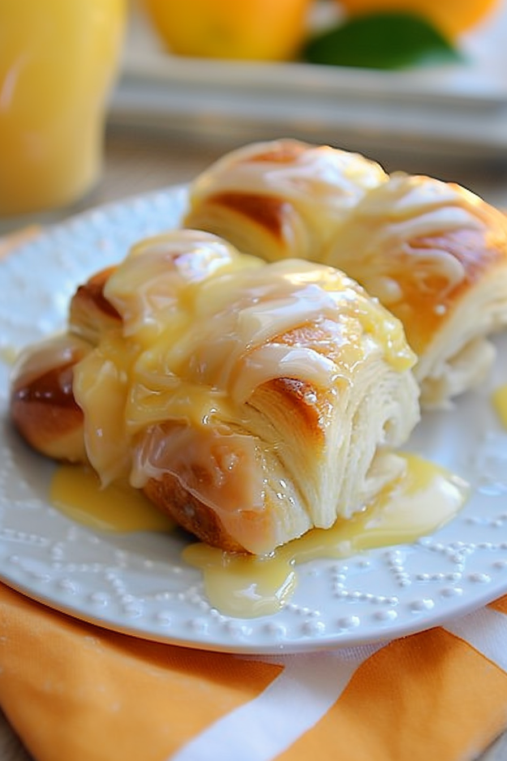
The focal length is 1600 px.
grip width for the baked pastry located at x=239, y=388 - 76 mm.
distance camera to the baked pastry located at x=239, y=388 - 417 mm.
